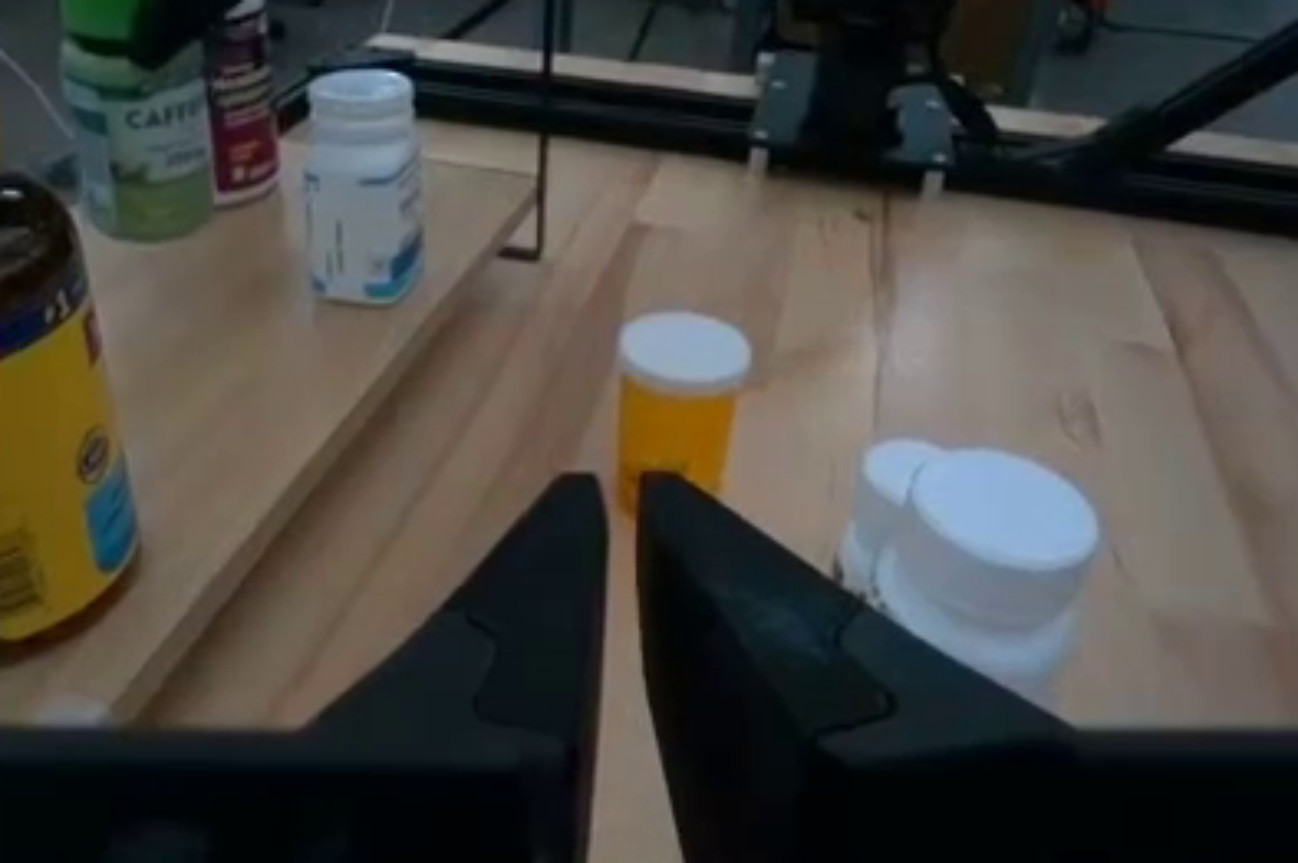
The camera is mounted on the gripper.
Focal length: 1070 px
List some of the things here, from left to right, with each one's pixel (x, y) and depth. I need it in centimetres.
1. white pill bottle: [364, 172], 39.9 cm
2. white pill bottle: [884, 489], 30.4 cm

